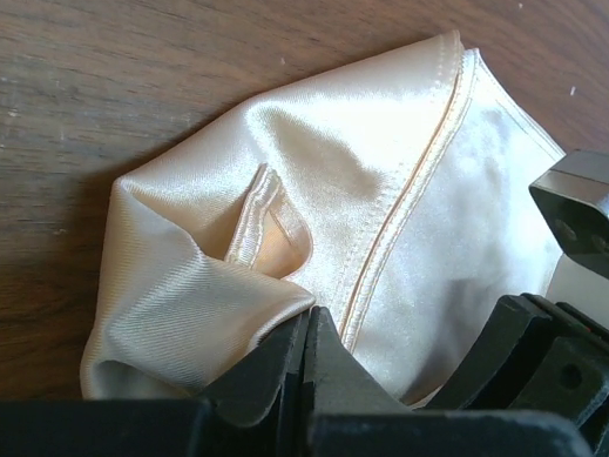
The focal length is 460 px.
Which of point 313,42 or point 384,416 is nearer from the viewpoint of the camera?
point 384,416

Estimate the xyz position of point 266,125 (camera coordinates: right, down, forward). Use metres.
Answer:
(-0.011, -0.030, 0.134)

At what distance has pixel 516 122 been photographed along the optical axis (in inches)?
8.56

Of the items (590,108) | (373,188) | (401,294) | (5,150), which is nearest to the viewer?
(5,150)

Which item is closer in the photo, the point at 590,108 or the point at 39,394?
the point at 39,394

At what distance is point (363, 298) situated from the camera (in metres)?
0.17

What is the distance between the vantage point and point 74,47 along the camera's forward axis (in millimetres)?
102

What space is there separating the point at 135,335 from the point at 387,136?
105 mm

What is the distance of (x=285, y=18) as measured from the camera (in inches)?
5.32

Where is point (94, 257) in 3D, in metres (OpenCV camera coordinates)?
(-0.049, 0.007, 0.110)

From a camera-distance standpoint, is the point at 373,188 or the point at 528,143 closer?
the point at 373,188

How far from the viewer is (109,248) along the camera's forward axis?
109 mm

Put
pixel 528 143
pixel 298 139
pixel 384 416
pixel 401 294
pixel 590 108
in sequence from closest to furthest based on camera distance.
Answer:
pixel 384 416, pixel 298 139, pixel 401 294, pixel 528 143, pixel 590 108

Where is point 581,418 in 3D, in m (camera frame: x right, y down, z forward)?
(0.080, 0.055, 0.125)

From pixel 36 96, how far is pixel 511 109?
0.19 meters

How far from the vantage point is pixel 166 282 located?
110mm

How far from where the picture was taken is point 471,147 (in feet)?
0.65

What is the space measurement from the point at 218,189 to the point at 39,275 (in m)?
0.05

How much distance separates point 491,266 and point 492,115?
7.3 cm

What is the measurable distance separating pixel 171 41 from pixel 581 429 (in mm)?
156

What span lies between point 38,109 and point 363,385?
0.09 metres

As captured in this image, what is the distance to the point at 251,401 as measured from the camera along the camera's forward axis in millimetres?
75

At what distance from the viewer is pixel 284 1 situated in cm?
13.4
